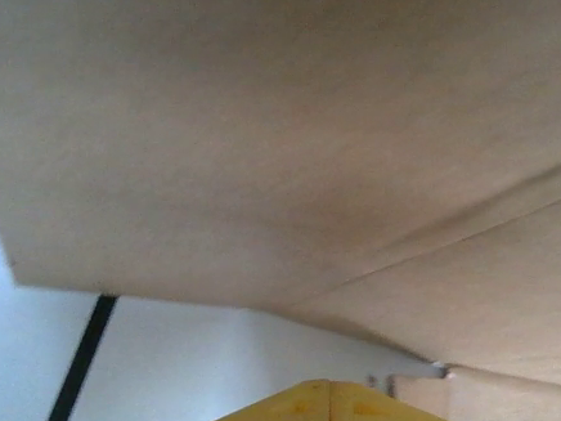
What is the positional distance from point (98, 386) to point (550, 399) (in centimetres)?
12.9

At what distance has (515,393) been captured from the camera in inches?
5.72

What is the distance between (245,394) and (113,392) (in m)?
0.029

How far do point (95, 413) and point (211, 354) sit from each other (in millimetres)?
27

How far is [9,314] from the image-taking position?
107 mm

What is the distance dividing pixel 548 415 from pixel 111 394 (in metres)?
0.126

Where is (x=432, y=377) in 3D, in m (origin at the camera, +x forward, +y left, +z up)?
(0.138, -0.042, -0.047)

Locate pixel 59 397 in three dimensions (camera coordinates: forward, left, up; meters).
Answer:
(0.107, 0.045, -0.039)

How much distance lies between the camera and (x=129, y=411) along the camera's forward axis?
0.365 ft

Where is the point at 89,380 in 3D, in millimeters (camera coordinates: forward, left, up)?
(110, 40, -36)

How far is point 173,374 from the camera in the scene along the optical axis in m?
0.115

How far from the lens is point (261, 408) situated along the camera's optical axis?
0.260ft

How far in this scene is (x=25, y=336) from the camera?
0.352 feet

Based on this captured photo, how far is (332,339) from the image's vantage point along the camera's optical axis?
129 millimetres

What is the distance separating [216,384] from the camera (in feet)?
0.387

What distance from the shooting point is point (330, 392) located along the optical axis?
8.4 cm

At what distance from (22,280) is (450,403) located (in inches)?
4.41

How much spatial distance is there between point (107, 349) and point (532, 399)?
4.79 inches
